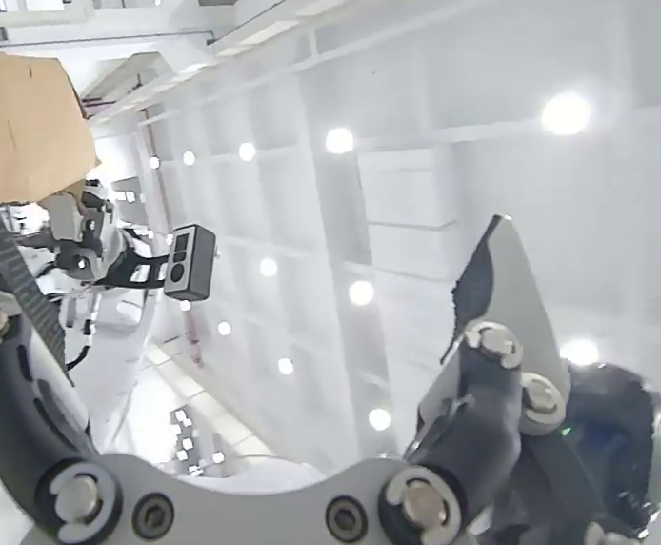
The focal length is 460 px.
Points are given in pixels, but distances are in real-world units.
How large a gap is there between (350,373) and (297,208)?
8.058ft

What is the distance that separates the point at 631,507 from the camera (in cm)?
50.5

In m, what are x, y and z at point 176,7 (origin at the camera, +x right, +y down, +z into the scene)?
(-2.153, -3.794, 5.806)

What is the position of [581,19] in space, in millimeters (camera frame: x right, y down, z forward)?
(2149, -2137, 3907)

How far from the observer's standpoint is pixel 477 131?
4.870 metres

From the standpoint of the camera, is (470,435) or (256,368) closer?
(470,435)

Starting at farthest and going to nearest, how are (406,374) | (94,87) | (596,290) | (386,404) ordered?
(94,87)
(386,404)
(406,374)
(596,290)

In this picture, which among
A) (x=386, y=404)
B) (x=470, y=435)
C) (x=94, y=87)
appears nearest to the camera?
(x=470, y=435)

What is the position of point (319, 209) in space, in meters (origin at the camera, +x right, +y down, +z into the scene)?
(-0.146, -0.881, 6.422)

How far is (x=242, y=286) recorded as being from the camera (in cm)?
818.4

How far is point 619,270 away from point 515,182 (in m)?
1.189

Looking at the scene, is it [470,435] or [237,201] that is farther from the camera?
[237,201]

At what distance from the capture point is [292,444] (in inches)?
325.38

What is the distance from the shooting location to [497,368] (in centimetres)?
9.2

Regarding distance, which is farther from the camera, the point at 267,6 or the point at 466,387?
the point at 267,6

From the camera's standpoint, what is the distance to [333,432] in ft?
24.807

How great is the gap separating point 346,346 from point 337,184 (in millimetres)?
2267

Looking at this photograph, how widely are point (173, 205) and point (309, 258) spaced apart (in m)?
3.882

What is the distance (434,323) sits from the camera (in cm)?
577.9

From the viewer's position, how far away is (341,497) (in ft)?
0.207

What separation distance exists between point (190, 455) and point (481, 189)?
20.559 feet

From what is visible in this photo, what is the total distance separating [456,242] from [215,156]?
14.642 feet

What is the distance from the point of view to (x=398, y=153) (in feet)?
17.716
